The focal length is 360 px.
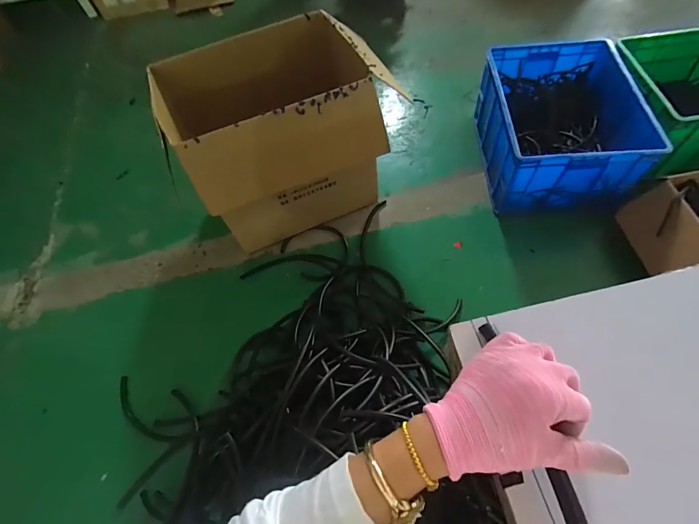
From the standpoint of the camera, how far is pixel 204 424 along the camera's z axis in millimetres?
944

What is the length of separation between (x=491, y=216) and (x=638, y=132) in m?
0.473

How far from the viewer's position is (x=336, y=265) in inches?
44.35

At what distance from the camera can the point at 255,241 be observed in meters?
1.115

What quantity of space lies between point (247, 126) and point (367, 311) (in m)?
0.572

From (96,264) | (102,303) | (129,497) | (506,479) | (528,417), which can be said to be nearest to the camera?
(528,417)

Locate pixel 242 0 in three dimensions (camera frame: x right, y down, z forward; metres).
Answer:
(-0.581, -1.426, 1.944)

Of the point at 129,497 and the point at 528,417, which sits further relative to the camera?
the point at 129,497

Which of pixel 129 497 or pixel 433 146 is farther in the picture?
pixel 433 146

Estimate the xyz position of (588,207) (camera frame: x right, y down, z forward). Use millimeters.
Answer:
(742, -172, 1106)

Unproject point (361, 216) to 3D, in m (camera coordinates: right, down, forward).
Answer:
(0.041, -0.155, 1.212)

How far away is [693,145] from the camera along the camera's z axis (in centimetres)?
104.8

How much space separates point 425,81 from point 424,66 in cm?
9.5

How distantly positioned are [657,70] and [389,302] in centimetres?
124.8

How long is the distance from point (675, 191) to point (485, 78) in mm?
663

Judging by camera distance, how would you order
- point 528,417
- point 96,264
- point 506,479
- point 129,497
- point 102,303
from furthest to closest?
1. point 96,264
2. point 102,303
3. point 129,497
4. point 506,479
5. point 528,417

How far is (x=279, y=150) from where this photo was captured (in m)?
0.901

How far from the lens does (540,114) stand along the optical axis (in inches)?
48.02

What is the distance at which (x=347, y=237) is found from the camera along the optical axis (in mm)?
1179

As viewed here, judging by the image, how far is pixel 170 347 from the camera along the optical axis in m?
1.117

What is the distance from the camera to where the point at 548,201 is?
1118mm

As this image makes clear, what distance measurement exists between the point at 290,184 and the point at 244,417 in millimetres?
613

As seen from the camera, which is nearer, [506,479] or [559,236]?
[506,479]
